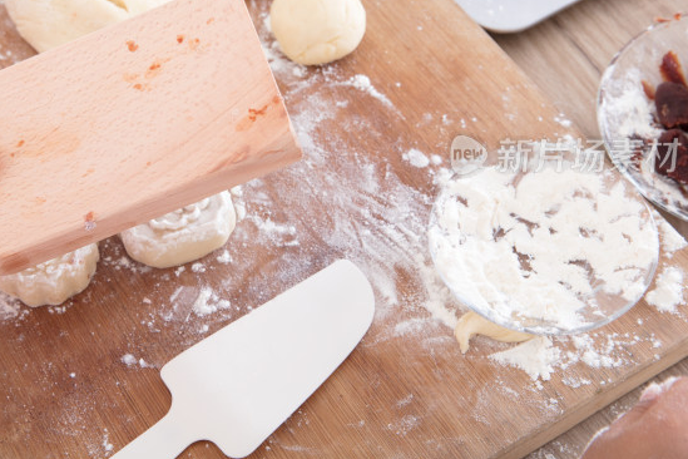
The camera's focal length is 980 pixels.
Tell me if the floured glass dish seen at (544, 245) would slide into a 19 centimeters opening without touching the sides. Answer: Yep.
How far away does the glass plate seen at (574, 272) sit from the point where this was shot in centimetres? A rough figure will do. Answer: 49 centimeters.
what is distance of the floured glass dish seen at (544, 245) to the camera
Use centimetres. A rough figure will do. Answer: 50 centimeters.
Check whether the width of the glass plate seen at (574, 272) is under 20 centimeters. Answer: Yep.
